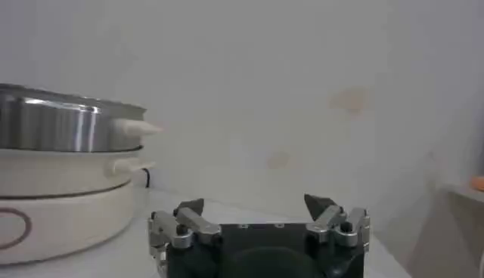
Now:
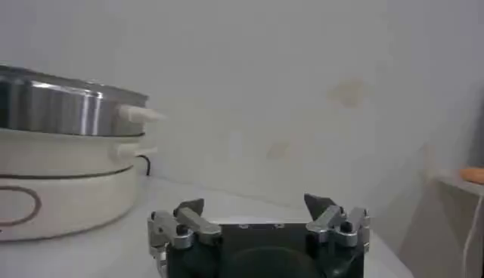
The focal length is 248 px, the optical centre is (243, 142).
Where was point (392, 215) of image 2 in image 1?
[399, 227]
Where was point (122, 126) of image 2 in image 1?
[118, 141]
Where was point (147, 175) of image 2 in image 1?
[147, 187]
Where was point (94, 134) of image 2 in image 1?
[89, 150]
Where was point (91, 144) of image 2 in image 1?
[86, 161]
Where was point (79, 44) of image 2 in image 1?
[79, 56]
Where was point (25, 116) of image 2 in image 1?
[17, 134]
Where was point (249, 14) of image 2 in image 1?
[249, 23]
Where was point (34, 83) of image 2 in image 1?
[26, 99]
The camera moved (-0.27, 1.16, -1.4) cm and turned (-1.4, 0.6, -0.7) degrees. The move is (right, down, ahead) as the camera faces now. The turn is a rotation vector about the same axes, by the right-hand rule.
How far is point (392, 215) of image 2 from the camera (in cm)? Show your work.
Match in image 1: (399, 227)
Lens distortion: small
Corrected for the turn = (399, 227) rotated by (1.4, -0.6, 0.7) degrees = (393, 222)
Parallax in y = 222 − 215 = 7 px, too small to triangulate
Depth by eye ≈ 63.0 cm
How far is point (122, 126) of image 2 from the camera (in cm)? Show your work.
Match in image 1: (118, 141)
Lens distortion: small
Corrected for the turn = (118, 141) rotated by (1.4, -0.6, 0.7) degrees = (115, 133)
Parallax in x = 115 − 122 = -7 px, too small to triangulate
Depth by eye ≈ 38.7 cm
